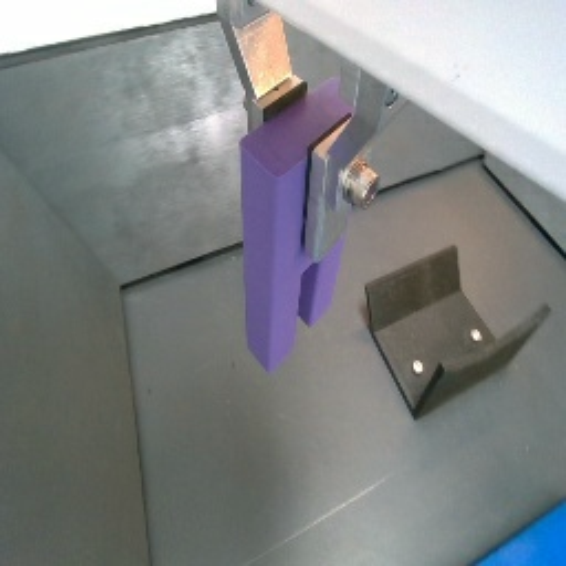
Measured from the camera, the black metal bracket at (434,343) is 36.3 cm away.
